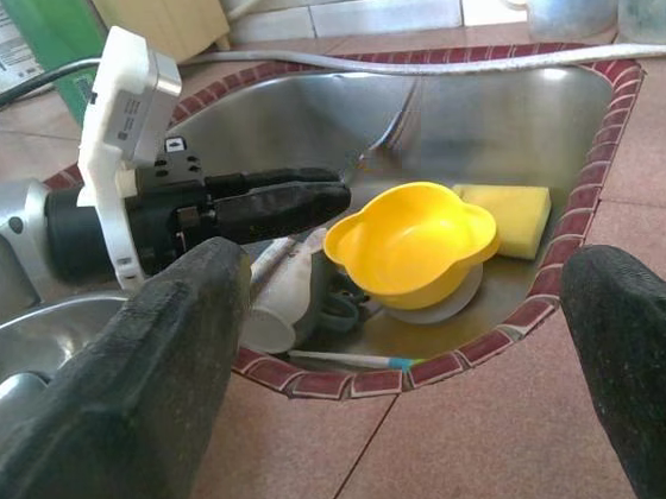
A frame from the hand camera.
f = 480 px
What is the distance between the camera and the sponge at (519, 208)?
1. 221 millimetres 2. 827 millimetres 3. 427 millimetres
3. 427 millimetres
What is the distance between the camera and the yellow bowl at (409, 247)?
1. 410 millimetres 2. 197 millimetres
1. 410 millimetres
the yellow bowl at (409, 247) broader than 73 millimetres
1. Yes 2. No
1. Yes
